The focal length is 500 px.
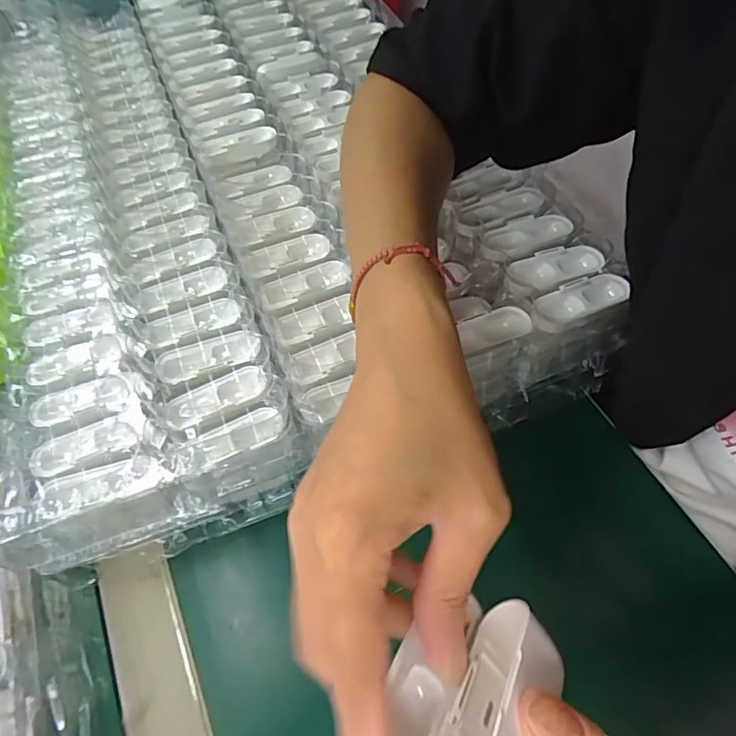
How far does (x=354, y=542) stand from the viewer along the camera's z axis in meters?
0.153

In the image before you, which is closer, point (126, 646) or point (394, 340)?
point (394, 340)

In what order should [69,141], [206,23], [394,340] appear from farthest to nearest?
[206,23]
[69,141]
[394,340]

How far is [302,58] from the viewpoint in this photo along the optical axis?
1.599 feet

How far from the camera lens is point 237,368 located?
0.309 m

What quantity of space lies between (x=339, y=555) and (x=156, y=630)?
0.201 meters

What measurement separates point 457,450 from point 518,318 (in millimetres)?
158

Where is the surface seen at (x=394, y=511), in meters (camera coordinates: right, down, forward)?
(0.008, 0.045, 0.158)

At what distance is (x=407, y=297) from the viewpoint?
203mm

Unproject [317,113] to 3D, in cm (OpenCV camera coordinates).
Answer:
(-4.4, -21.9, 43.9)

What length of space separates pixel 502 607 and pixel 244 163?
1.234 feet

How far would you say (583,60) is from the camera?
0.756 ft

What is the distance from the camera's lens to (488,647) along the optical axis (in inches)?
7.28

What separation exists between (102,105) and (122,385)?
1.093 feet

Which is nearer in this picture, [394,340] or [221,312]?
[394,340]

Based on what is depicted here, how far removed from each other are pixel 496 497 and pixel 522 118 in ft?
0.633

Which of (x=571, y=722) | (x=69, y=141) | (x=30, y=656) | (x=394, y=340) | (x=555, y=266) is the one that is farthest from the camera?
(x=69, y=141)

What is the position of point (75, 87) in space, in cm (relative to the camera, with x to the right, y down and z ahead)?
(-27.9, -26.6, 47.7)

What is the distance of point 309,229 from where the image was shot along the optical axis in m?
0.372

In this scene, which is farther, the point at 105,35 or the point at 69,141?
the point at 105,35

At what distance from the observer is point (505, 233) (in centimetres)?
35.4

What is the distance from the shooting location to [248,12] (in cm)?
53.7

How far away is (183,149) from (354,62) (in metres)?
0.193
